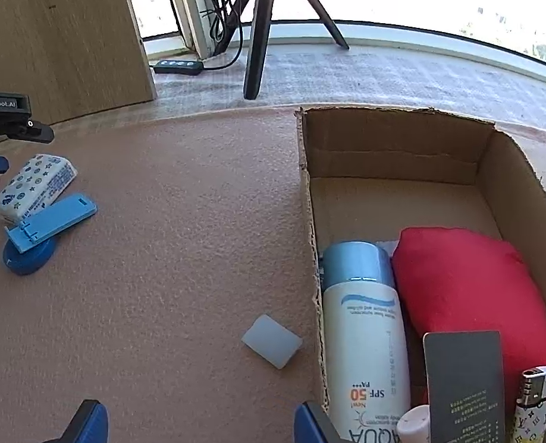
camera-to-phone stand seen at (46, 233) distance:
25.5 cm
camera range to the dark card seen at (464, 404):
13.4 cm
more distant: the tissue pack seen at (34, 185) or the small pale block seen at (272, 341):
the tissue pack
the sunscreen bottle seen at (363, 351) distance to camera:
16.8 cm
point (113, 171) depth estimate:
32.1 cm
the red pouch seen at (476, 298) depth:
16.8 cm
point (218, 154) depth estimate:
32.3 cm
